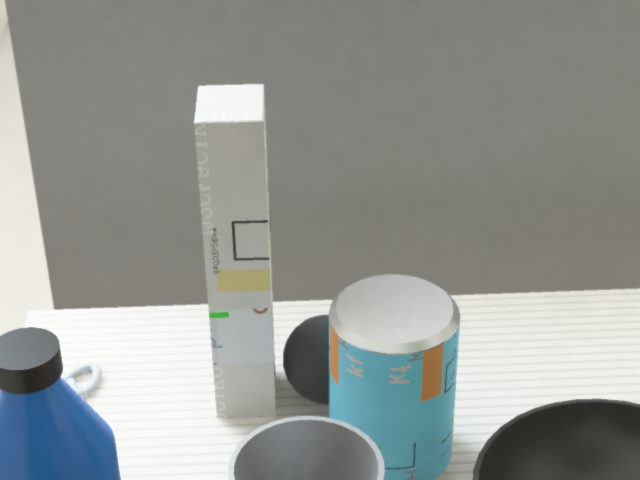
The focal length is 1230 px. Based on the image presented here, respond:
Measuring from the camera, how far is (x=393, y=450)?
0.70 metres

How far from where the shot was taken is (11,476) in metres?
0.53

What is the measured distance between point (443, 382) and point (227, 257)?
143 mm

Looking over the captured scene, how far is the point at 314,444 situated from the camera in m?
0.66

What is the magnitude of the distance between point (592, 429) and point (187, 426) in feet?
0.82

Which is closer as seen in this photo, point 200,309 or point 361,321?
point 361,321

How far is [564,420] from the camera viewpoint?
2.351 feet

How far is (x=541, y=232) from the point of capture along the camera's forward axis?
1017mm

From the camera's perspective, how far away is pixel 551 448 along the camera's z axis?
716mm

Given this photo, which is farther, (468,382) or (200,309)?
(200,309)

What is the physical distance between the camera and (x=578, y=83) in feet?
3.10

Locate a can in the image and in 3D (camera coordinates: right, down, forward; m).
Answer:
[397, 370], at (0.042, 0.071, 0.668)

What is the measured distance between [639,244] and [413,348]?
1.405ft

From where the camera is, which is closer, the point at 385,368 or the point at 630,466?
the point at 385,368

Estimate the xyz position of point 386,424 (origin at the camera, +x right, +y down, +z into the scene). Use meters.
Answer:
(0.037, 0.104, 0.689)

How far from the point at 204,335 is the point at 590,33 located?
366 millimetres

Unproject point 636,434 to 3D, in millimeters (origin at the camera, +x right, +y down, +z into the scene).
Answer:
(184, 113, 715)

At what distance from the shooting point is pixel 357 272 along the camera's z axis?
103.1 cm
